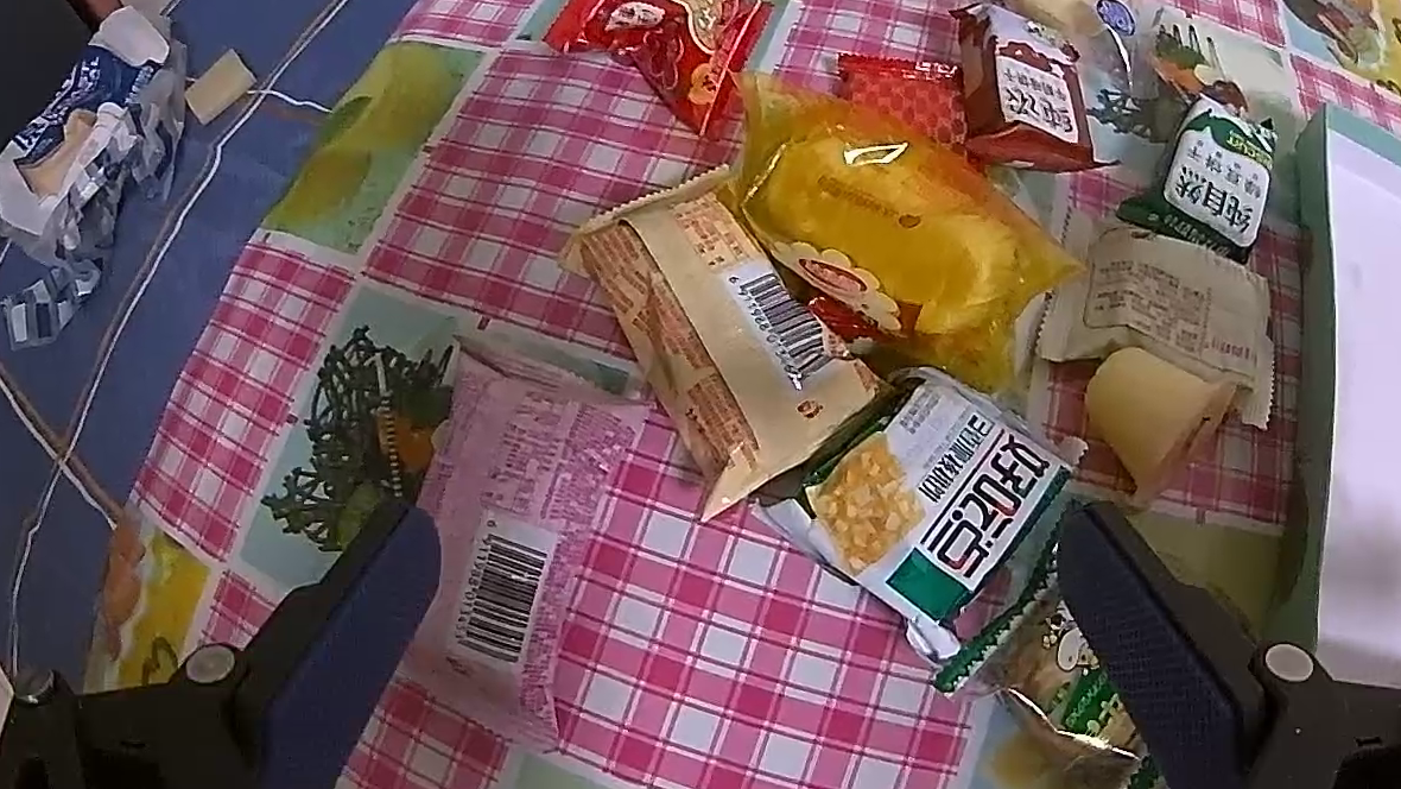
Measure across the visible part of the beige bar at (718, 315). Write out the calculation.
True span: about 8.8 cm
Endpoints: (653, 195), (800, 465)
Span in pixels = sqrt((800 - 653)^2 + (465 - 195)^2) = 307 px
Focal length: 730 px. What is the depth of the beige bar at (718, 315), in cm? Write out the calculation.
Depth = focal length * true span / span in pixels = 730 * 8.8 / 307 = 20.9 cm
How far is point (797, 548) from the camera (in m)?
0.200
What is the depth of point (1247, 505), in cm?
19.2
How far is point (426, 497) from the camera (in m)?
0.179
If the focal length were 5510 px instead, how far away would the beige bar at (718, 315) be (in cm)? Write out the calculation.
Depth = focal length * true span / span in pixels = 5510 * 8.8 / 307 = 157.9 cm
